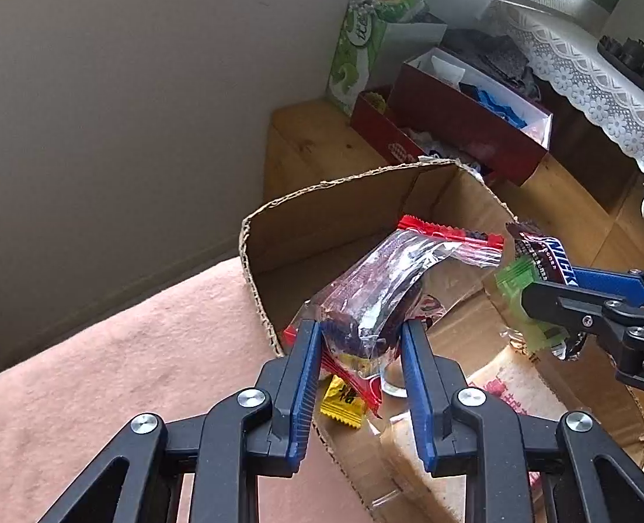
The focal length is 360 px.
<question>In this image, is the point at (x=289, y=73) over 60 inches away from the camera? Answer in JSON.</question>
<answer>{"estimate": false}</answer>
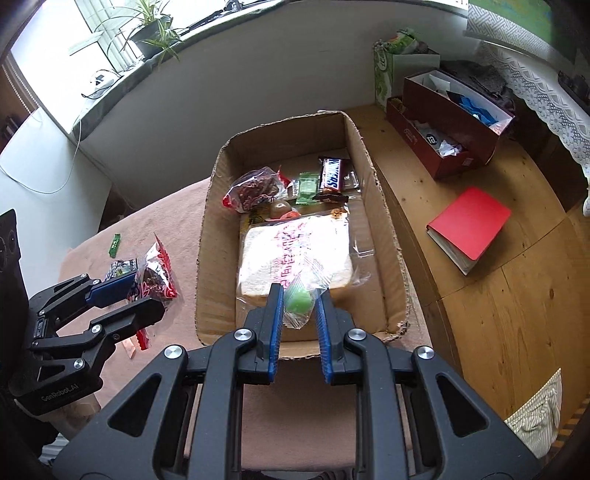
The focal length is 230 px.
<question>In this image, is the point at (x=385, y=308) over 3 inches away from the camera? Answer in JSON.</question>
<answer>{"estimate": true}</answer>
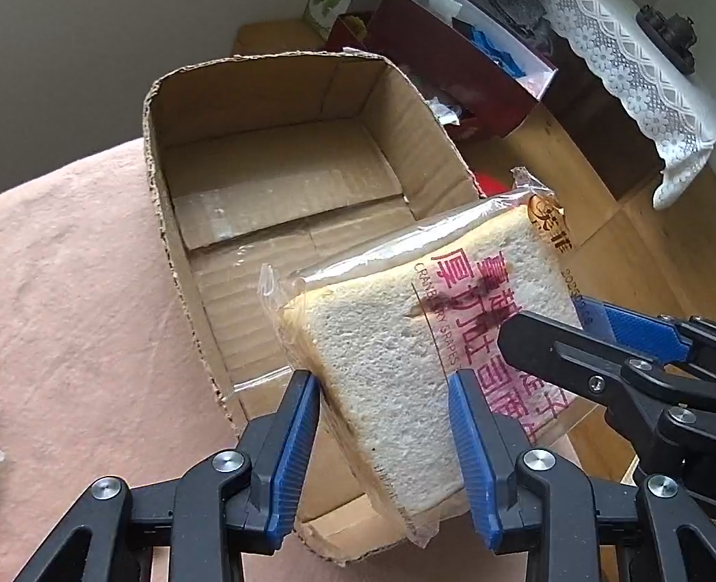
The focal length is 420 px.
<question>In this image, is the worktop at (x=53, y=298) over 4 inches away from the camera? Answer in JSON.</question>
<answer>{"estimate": true}</answer>
